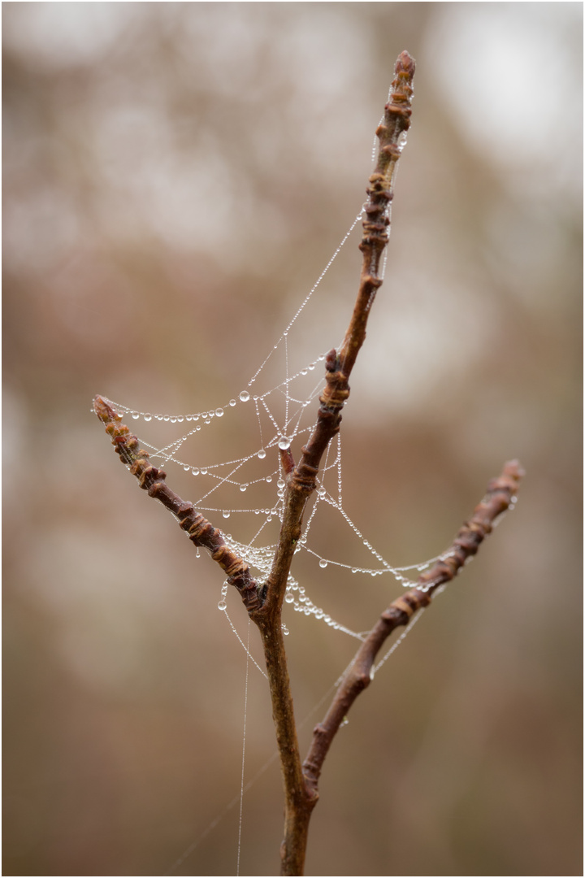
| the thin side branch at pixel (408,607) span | 2.2 inches |
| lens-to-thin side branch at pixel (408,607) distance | 4.2 inches |
